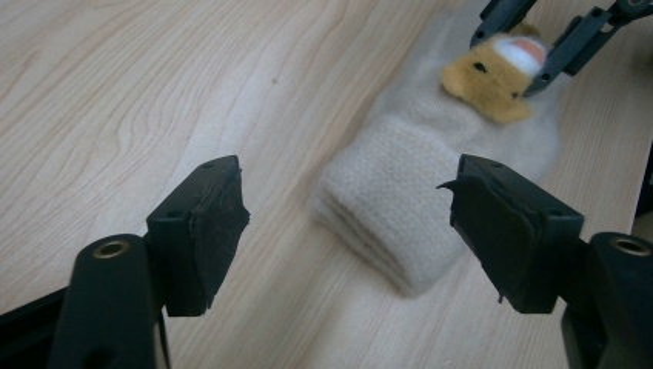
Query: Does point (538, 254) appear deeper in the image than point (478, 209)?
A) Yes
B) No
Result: B) No
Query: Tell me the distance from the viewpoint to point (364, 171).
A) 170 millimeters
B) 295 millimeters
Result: A) 170 millimeters
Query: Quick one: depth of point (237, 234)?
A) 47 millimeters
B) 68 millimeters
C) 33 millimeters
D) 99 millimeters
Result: D) 99 millimeters
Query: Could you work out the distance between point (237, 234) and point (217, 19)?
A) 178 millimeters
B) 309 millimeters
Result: A) 178 millimeters
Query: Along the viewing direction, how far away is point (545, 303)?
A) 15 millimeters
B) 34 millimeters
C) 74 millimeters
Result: C) 74 millimeters
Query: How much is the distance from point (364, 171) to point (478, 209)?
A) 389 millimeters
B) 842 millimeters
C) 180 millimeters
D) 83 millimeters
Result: D) 83 millimeters
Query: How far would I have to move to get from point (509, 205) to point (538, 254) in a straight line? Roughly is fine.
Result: 13 millimeters.
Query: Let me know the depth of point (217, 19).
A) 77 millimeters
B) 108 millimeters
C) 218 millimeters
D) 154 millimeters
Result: C) 218 millimeters
